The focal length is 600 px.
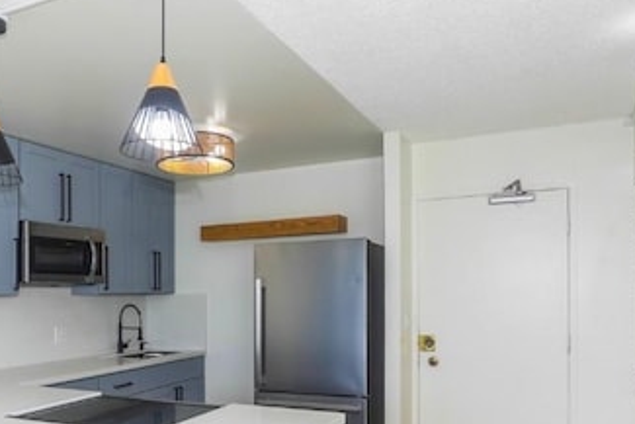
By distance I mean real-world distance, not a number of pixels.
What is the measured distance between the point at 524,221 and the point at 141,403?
2.60m

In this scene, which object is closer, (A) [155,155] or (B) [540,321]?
(A) [155,155]

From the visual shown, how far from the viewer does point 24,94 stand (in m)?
2.86

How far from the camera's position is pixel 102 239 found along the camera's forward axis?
4111 mm

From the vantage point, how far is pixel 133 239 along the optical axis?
459cm

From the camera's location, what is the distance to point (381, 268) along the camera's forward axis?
4173 mm

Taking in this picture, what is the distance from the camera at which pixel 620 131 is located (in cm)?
382

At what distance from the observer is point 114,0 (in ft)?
6.54

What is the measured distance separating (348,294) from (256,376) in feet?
2.78

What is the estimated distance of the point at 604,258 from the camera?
3.79 meters

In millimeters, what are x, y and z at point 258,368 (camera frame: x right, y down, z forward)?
(-402, 1056, 3960)

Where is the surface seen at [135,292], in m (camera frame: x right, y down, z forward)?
(-1.44, 0.63, 4.57)

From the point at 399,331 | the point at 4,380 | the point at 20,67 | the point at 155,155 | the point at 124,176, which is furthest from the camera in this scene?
the point at 124,176

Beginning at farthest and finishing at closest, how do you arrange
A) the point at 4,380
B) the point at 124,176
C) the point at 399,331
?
the point at 124,176, the point at 399,331, the point at 4,380

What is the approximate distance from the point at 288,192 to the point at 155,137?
310cm

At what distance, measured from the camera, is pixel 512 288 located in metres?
3.94

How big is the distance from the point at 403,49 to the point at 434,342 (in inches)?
85.7

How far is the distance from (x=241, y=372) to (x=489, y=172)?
7.87 ft

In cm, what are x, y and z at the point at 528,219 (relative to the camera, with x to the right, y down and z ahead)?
(128, 7, 395)

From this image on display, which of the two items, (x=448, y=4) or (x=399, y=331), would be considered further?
(x=399, y=331)

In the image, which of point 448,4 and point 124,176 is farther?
point 124,176

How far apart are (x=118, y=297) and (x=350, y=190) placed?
82.6 inches

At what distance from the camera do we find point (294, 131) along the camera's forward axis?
148 inches
